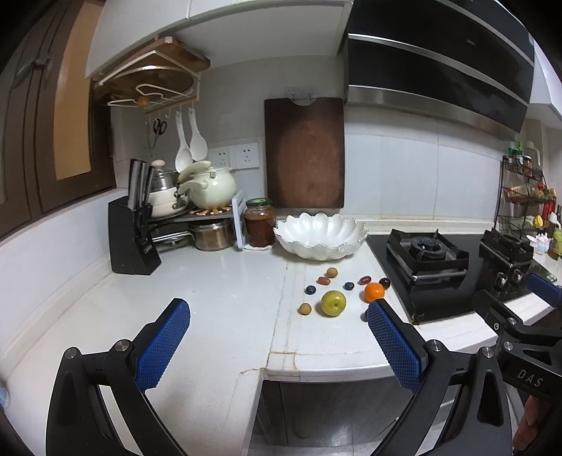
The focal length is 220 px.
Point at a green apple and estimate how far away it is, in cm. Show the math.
Position in the image: (332, 303)
Opposite edges: (320, 303), (346, 303)
Size in the image = 346 − 320 = 26 px
True size ≈ 4.7 cm
Distance from the camera = focal length × true size ÷ size in the image = 220 × 4.7 ÷ 26 = 39.8 cm
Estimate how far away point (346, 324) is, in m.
0.357
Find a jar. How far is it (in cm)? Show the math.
Position in the image: (260, 214)
Opposite edges: (259, 198), (259, 247)
Size in the image = 247 − 198 = 49 px
True size ≈ 15.3 cm
Distance from the camera = focal length × true size ÷ size in the image = 220 × 15.3 ÷ 49 = 68.7 cm
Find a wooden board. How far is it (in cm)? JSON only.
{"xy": [305, 152], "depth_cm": 67.6}
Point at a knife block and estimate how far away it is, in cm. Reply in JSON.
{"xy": [133, 252], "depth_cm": 51.7}
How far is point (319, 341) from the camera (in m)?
0.328
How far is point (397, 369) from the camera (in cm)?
7.1
